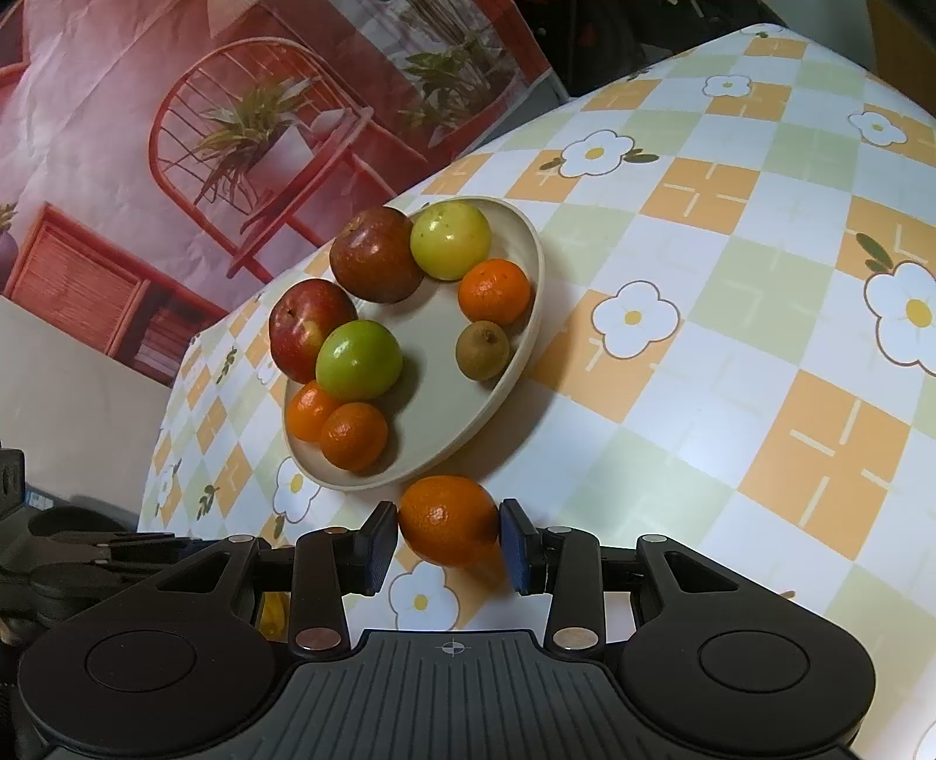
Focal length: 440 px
[request] In this gripper camera view, is the mandarin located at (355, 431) narrow enough to fit between fingers that open to 0.69 in? Answer in JSON.
[reply] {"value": false}
[request] which direction in depth does the orange located at (450, 524) travel to get to the beige plate located at (433, 407): farther from the camera or closer to it? Answer in JSON.
[reply] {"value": "farther"}
[request] Considering only the image's vertical axis, to reach the small brown fruit located at (482, 349), which way does the orange located at (450, 524) need to move? Answer in JSON.
[reply] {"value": "up"}
[request] If someone dragged the orange located at (450, 524) to the mandarin, would that drag bring the object closer to the camera or farther from it? Answer in JSON.
[reply] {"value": "farther"}
